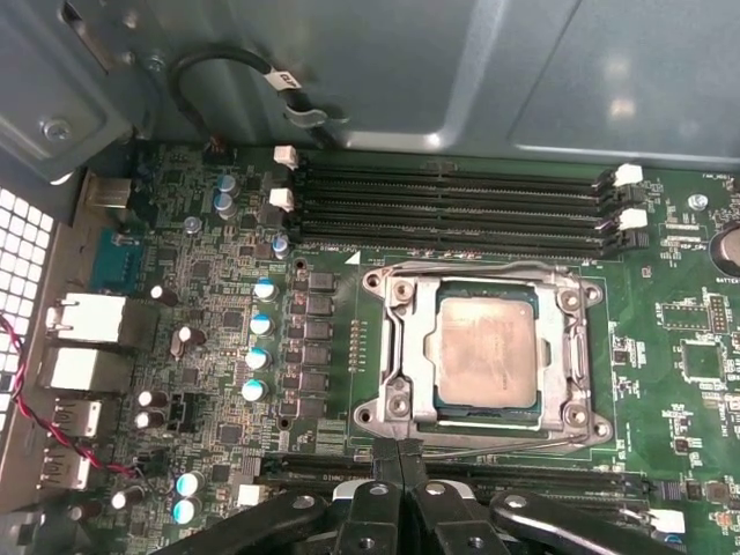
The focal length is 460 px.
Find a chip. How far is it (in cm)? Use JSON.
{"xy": [486, 350], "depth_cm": 18.2}
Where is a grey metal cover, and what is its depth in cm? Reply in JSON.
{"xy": [396, 348], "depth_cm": 18.6}
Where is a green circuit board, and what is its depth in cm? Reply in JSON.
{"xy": [682, 383], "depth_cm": 18.7}
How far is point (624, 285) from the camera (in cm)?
19.8
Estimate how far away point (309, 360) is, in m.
0.183
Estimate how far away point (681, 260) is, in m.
0.201
